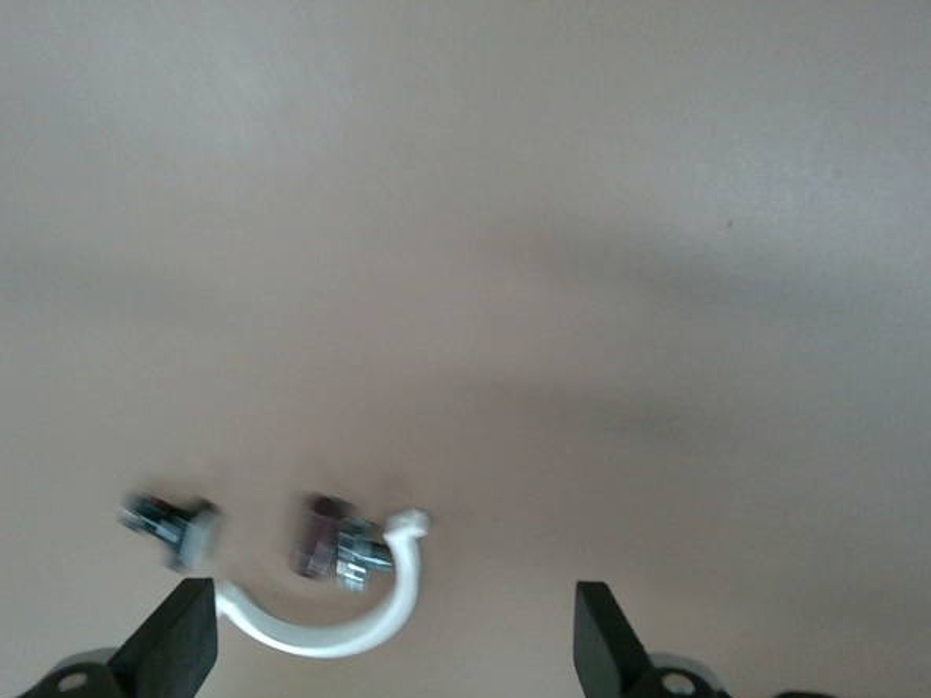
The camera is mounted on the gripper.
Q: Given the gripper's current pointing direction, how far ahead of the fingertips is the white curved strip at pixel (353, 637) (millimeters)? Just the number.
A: 335
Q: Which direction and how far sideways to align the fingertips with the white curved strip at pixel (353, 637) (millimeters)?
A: 58 to the left
